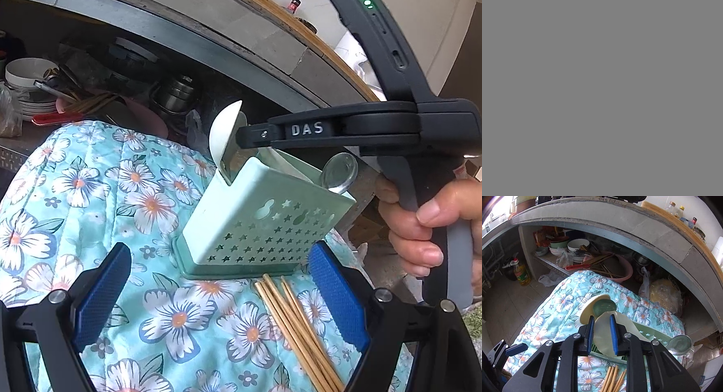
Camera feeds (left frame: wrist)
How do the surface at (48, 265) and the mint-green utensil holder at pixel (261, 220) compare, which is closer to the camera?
the surface at (48, 265)
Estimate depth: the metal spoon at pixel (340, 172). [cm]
31.3 centimetres
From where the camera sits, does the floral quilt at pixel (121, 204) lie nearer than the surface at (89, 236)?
no
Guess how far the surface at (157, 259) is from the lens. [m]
0.234 metres
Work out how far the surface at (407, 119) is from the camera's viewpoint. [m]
0.093 metres
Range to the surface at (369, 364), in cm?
5.0 centimetres
